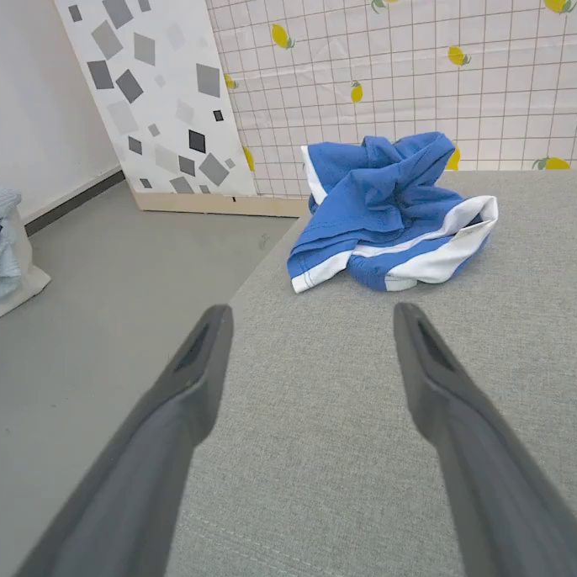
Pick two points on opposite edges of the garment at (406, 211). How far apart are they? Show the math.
Physical size ≈ 16.4 cm
Edge pixels: (311, 218), (496, 206)
Size in pixels = sqrt((496 - 311)^2 + (218 - 206)^2) = 185 px
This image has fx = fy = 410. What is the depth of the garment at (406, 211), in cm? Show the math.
Depth = focal length * physical size / size in pixels = 410 * 16.4 / 185 = 36.3 cm
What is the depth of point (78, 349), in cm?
101.1
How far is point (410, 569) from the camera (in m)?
0.214
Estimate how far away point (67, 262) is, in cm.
141.6
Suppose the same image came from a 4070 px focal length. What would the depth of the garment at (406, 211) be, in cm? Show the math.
Depth = focal length * physical size / size in pixels = 4070 * 16.4 / 185 = 360.8 cm
